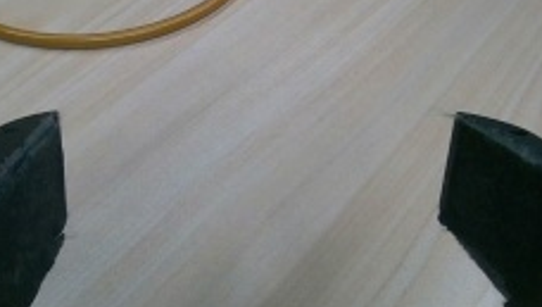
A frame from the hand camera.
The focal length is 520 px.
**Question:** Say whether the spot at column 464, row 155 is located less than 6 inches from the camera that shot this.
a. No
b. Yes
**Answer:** b

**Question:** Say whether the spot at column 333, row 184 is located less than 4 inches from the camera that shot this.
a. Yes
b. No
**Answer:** b

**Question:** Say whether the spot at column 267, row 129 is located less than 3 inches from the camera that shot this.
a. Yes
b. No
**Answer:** b

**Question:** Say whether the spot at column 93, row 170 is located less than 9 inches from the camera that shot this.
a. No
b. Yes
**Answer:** b

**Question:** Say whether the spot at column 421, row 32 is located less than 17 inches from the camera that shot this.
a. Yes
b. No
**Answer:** a

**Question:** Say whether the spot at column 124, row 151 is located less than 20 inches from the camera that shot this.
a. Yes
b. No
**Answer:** a

